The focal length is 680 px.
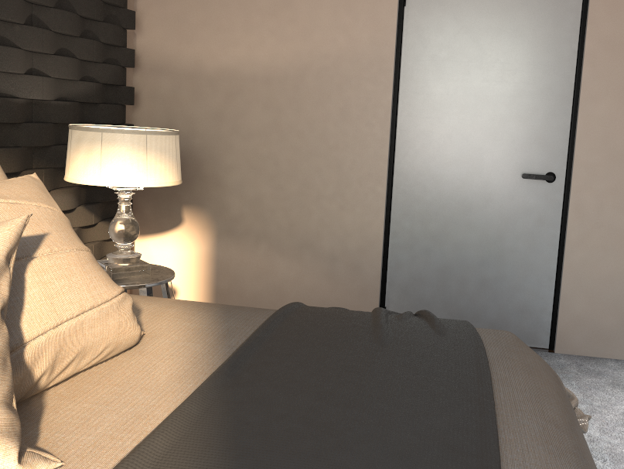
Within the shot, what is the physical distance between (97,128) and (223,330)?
1276 mm

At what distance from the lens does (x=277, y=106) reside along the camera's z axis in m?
3.81

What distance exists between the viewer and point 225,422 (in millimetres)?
1303

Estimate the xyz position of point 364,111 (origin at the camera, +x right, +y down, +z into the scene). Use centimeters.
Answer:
(29, -67, 370)

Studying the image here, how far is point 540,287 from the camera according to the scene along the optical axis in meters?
3.66

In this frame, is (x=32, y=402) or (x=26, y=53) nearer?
(x=32, y=402)

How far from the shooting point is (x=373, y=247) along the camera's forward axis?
3.80 meters

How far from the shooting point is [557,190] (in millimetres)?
3556

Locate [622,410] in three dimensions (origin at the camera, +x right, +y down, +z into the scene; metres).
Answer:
(1.37, 0.79, 2.90)

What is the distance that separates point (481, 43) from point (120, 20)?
1.89 metres

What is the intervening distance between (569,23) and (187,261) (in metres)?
2.51

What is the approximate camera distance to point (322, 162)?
3796 millimetres

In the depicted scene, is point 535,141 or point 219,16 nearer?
point 535,141

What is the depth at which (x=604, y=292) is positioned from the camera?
11.6 ft

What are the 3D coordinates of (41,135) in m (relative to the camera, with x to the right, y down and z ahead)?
(-1.15, -0.42, 3.09)

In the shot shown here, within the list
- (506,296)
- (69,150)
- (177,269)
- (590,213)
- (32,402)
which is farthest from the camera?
(177,269)

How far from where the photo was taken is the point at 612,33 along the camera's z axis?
3315mm

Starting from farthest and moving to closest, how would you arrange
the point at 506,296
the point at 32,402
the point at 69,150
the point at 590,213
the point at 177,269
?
1. the point at 177,269
2. the point at 506,296
3. the point at 590,213
4. the point at 69,150
5. the point at 32,402

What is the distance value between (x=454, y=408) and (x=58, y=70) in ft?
8.23

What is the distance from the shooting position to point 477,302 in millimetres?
3757

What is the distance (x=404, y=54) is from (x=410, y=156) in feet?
1.83

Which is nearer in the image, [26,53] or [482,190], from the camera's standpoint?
[26,53]

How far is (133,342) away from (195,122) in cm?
243
